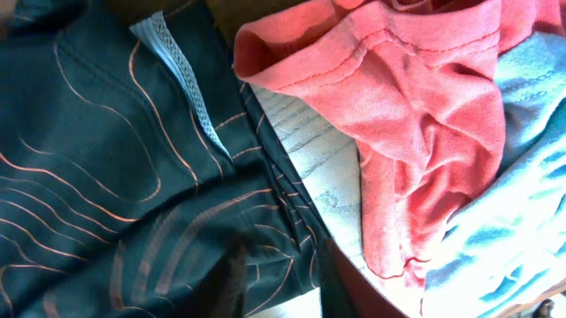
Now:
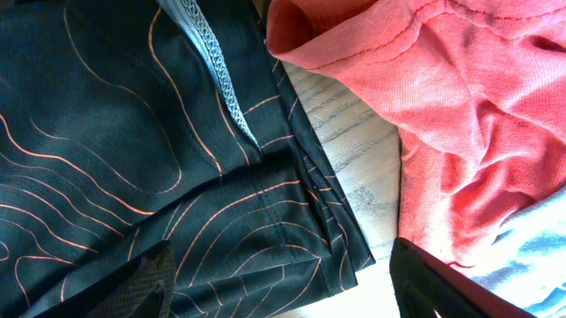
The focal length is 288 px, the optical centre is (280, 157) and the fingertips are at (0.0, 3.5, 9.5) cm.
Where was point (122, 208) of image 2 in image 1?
[105, 216]
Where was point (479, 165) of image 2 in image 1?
[425, 169]
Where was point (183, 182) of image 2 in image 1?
[162, 191]
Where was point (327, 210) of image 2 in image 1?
[296, 213]
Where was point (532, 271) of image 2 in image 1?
[477, 262]
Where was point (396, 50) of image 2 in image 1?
[342, 75]
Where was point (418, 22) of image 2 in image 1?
[363, 49]
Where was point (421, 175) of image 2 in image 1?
[376, 179]
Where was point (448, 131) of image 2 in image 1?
[394, 140]
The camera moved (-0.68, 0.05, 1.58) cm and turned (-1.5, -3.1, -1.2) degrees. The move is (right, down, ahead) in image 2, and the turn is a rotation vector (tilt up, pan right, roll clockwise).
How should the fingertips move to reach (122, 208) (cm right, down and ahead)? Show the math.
In image 1: (105, 216)
Lens distortion: small
Without the rotation = (105, 216) rotated by (1.5, 3.1, 1.2) degrees = (125, 203)
Shift in y = 203 − 208 = -5 px, too small to triangulate
Depth by eye ≈ 13.5 cm
Right of the camera = (x − centre x) × depth / focal length = (122 − 280) × 13.5 / 288 = -7.4 cm
Down from the camera = (y − centre y) × depth / focal length = (208 − 157) × 13.5 / 288 = 2.4 cm
From the fingertips = (right, down, depth) − fingertips = (-7.4, 2.4, 13.5) − (0.0, 3.5, 9.5) = (-7.4, -1.1, 4.0) cm
Between the fingers? no
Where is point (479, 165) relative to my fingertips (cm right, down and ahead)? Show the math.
In image 1: (425, 169)
Lens distortion: small
Without the rotation = (425, 169) rotated by (1.5, 3.1, 1.2) degrees = (445, 165)
Shift in x = 445 − 479 = -34 px
Pixels from centre = 445 − 280 = 165 px
Depth = (focal length × move right − pixels from centre × move ahead) / shift = (288 × (-0.68) − 165 × 1.58) / (-34) = (-195.84 − 260.7) / (-34) = -456.54 / (-34) = 13.4 cm
Right of the camera = (x − centre x) × depth / focal length = (479 − 280) × 13.4 / 288 = 9.3 cm
Down from the camera = (y − centre y) × depth / focal length = (165 − 157) × 13.4 / 288 = 0.4 cm
From the fingertips = (right, down, depth) − fingertips = (9.3, 0.4, 13.4) − (0.0, 3.5, 9.5) = (9.3, -3.1, 3.9) cm
Between the fingers? no
